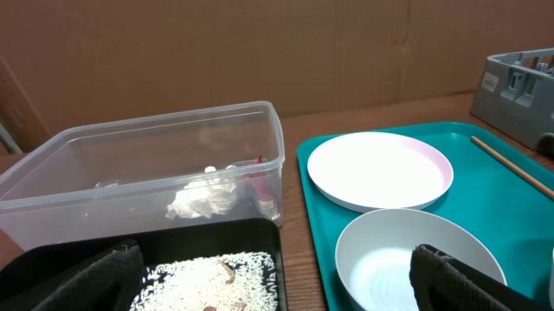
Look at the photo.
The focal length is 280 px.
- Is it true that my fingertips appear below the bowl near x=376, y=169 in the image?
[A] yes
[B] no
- [A]
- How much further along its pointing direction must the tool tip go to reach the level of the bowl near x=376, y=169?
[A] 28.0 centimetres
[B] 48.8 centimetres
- [A]
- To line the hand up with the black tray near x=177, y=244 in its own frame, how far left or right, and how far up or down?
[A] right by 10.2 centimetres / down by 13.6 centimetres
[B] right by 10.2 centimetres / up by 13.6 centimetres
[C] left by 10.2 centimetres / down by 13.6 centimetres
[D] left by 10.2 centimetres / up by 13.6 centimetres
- [C]
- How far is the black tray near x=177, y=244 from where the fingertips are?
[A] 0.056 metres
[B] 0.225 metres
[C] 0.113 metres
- [B]
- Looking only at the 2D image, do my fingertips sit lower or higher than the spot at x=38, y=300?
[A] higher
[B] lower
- [A]
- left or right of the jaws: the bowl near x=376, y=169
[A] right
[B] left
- [A]
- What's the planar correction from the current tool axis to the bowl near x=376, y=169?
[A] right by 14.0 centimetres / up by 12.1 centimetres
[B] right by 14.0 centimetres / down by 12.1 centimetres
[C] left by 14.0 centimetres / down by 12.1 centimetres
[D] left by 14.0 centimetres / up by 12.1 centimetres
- [B]
